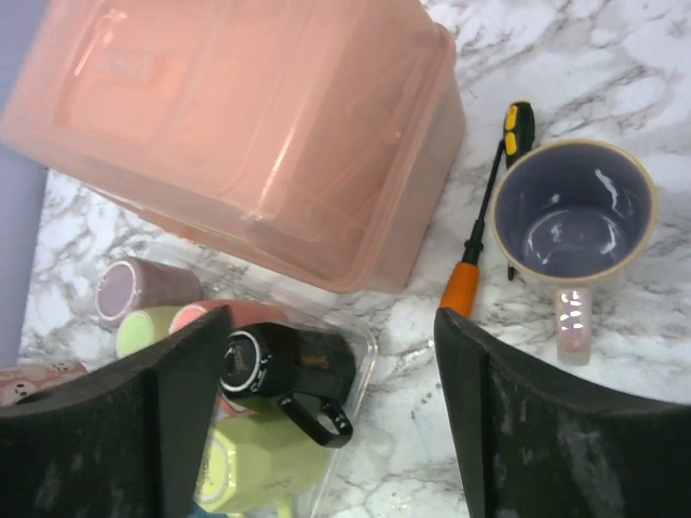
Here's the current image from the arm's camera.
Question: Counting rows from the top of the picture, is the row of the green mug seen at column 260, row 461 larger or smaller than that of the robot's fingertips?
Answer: larger

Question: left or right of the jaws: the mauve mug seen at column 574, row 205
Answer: right

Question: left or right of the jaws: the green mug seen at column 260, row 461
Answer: left

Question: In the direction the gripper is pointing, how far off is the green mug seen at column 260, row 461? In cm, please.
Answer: 1.4

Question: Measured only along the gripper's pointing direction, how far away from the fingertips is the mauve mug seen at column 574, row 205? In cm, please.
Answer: 16.3

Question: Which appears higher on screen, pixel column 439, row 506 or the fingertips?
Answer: the fingertips

